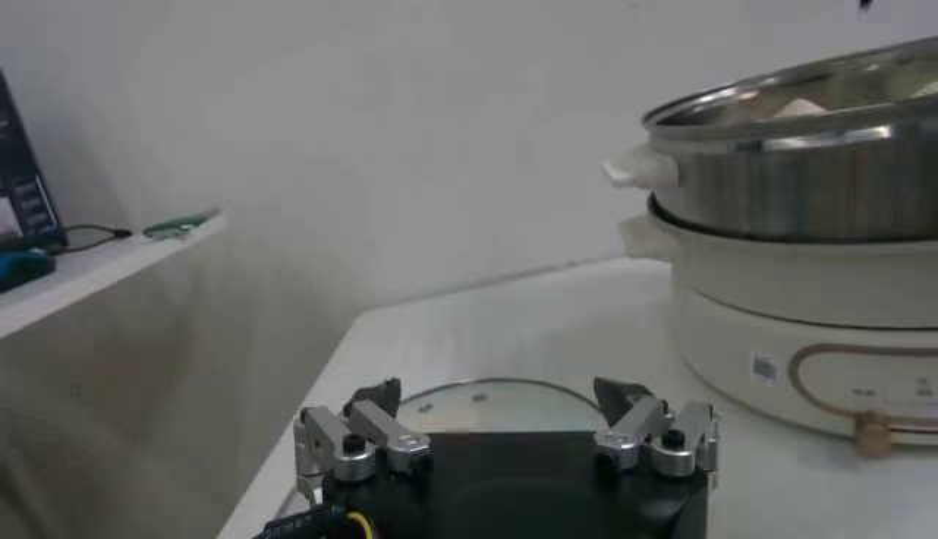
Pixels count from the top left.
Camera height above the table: 277 mm.
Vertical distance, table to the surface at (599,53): 278 mm.
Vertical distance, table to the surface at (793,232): 154 mm.
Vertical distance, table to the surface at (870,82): 197 mm.
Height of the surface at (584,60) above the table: 274 mm.
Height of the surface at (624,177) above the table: 190 mm.
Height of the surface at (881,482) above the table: 0 mm.
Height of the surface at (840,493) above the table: 0 mm.
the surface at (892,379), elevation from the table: 61 mm.
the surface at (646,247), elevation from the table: 126 mm.
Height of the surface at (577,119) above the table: 204 mm.
